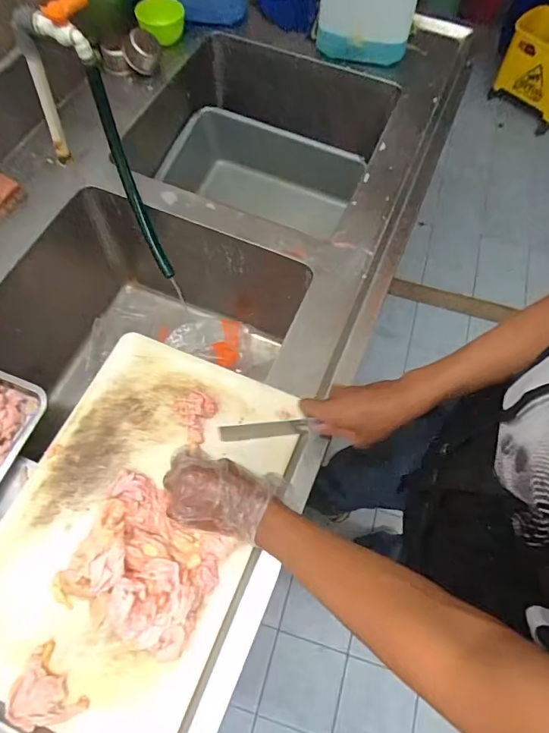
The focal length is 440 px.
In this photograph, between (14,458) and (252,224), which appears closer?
(14,458)

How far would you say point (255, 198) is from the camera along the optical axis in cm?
110.7

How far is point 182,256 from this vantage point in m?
0.90

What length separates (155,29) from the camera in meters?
1.00

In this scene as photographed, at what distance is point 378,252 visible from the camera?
0.74 metres

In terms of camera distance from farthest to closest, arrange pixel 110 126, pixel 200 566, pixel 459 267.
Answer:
pixel 459 267 → pixel 110 126 → pixel 200 566

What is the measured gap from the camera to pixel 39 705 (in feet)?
1.49

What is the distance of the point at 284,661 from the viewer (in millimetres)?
1192

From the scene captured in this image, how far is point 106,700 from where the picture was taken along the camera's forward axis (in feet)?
1.55

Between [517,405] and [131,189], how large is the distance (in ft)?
2.29

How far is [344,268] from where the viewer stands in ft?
2.40

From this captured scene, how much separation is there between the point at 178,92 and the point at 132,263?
0.42 m

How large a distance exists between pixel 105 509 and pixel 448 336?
1.38 metres

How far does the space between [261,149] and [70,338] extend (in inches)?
24.90

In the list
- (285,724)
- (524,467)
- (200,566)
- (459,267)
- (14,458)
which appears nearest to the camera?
(524,467)

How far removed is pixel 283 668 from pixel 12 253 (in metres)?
1.19

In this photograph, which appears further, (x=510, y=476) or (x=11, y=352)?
(x=11, y=352)

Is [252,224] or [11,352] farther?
[11,352]

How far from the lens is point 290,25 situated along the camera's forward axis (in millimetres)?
1121

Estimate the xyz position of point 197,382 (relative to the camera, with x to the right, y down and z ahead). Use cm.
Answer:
(-11.0, 2.3, 63.2)

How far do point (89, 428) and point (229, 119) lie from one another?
0.81 meters

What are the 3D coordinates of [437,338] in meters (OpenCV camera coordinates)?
(0.588, -0.100, 1.602)

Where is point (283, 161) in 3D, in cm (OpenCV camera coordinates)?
(2.2, -50.9, 109.9)
